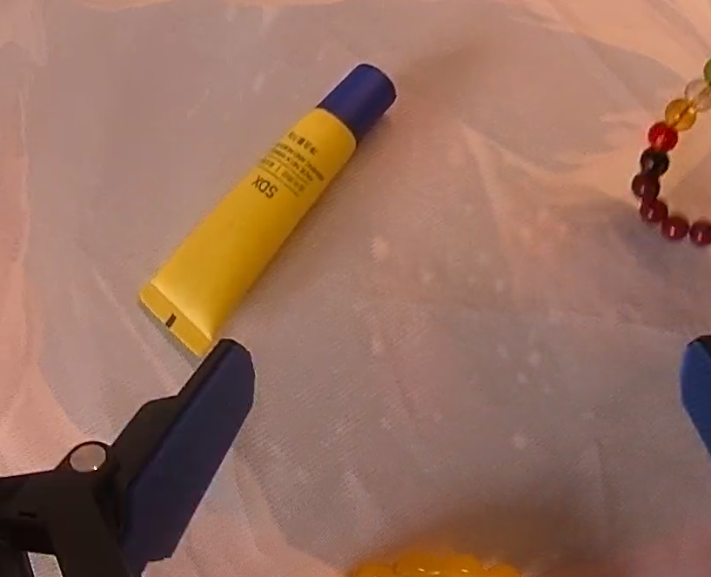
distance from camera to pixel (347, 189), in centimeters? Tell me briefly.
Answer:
The z-distance from the camera to pixel (347, 189) is 16.2cm.
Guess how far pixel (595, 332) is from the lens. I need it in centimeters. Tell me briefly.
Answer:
Pixel (595, 332) has a depth from the camera of 15.1cm.
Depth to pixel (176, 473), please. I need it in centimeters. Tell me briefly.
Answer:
Measured from the camera, pixel (176, 473) is 9.1cm away.
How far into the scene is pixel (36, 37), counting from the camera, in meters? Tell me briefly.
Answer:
Along the camera's viewing axis, pixel (36, 37) is 0.178m out.
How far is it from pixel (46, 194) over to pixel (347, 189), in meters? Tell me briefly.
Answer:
A straight line from pixel (46, 194) to pixel (347, 189) would be 0.107m long.
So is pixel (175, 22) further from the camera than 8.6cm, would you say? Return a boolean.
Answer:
true
